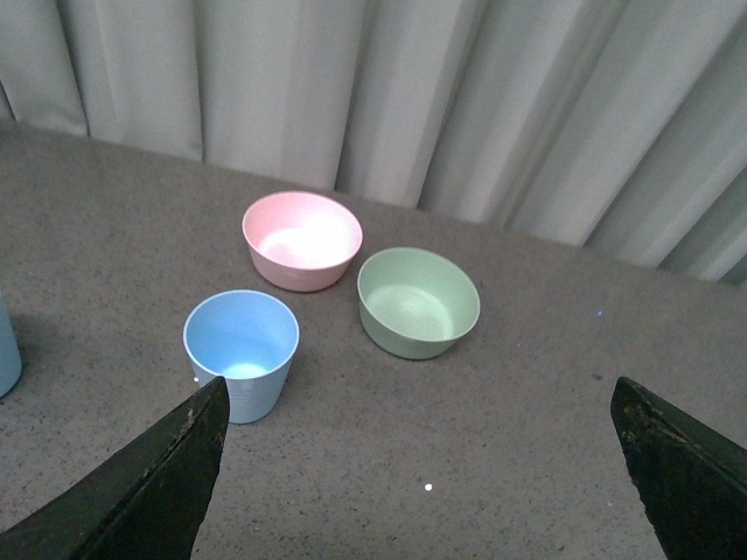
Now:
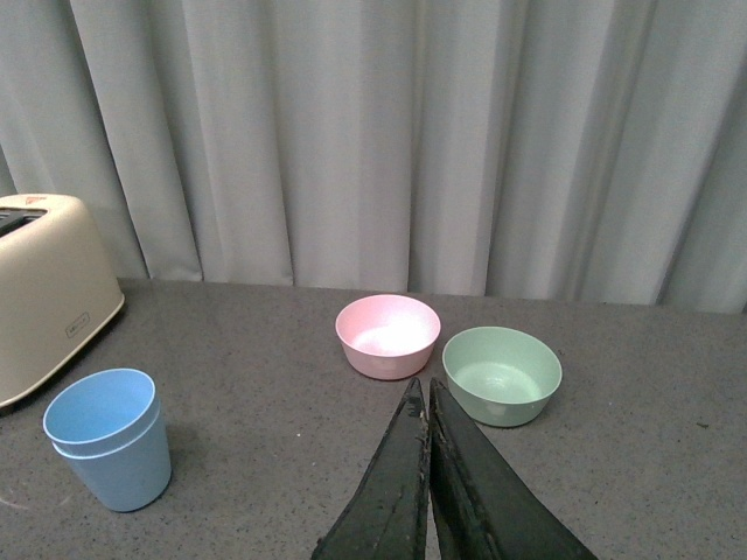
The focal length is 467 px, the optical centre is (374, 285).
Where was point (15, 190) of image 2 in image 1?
out of view
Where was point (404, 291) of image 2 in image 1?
[330, 188]
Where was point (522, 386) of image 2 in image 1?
[437, 317]
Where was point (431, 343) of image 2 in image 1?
[348, 258]
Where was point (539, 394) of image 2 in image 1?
[452, 331]
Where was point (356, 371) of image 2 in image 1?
[261, 276]
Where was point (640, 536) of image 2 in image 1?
[518, 481]
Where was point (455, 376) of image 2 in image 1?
[368, 297]
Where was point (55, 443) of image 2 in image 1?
out of view
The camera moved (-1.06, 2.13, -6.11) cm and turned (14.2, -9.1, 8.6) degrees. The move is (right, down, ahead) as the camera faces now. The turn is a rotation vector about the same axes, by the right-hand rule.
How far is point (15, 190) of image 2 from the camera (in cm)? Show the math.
Match in image 1: out of view, so can't triangulate
Estimated depth ≈ 65.2 cm
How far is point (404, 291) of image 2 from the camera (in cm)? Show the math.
Match in image 1: (330, 188)
Lens distortion: small
Without the rotation = (330, 188) rotated by (-14.2, 9.1, -8.6) degrees = (399, 307)
Shift in y = 307 - 291 = 16 px
Pixels from centre = 307 - 285 = 22 px
Depth = (focal length × move down - pixels from centre × move ahead) / shift = (467 × 2.13 - 22 × (-6.11)) / 16 = (994.71 - (-134.42)) / 16 = 1129.13 / 16 = 70.6 cm
